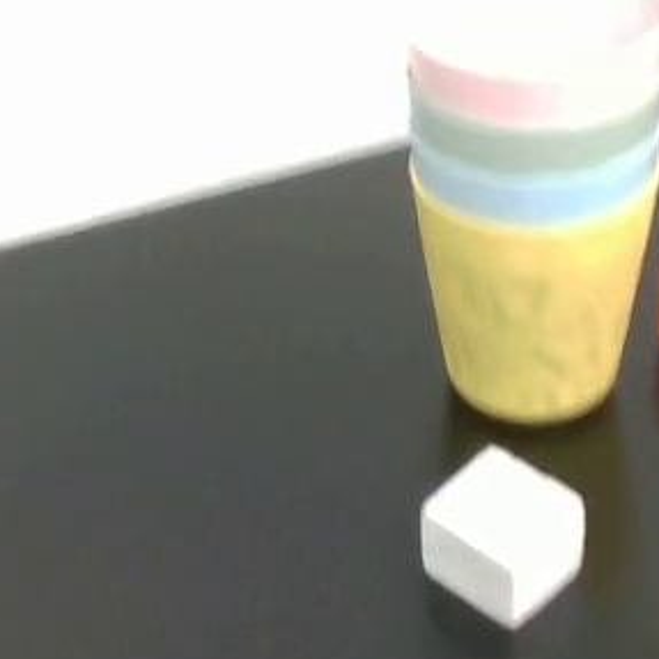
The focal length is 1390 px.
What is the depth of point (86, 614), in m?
0.44
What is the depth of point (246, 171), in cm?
66.2
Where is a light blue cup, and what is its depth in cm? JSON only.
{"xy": [513, 198], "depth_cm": 43.0}
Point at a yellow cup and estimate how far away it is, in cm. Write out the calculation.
Pixel: (533, 301)
Endpoints: (432, 295), (634, 295)
Size in pixels = 634 − 432 = 202 px
Actual size ≈ 6.8 cm
Distance from the camera = focal length × actual size / size in pixels = 1390 × 6.8 / 202 = 46.8 cm
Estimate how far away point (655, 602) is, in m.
0.43
